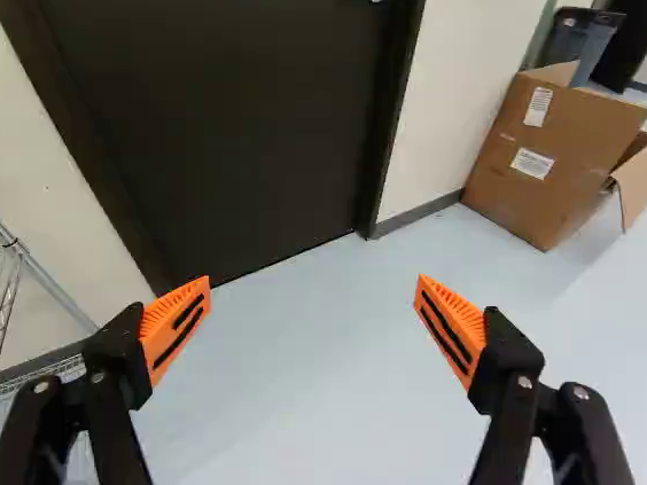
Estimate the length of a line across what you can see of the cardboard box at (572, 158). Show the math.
Actual size: about 66.1 cm
Opposite edges: (524, 238), (609, 97)
Size in the image = sqrt((609 - 524)^2 + (238 - 97)^2) = 165 px
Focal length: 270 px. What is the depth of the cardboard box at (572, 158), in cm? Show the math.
Depth = focal length * actual size / size in the image = 270 * 66.1 / 165 = 108.2 cm
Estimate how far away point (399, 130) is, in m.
1.022
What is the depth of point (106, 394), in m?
0.098
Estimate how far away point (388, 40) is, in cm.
85.9
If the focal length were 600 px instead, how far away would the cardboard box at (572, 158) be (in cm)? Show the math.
Depth = focal length * actual size / size in the image = 600 * 66.1 / 165 = 240.4 cm
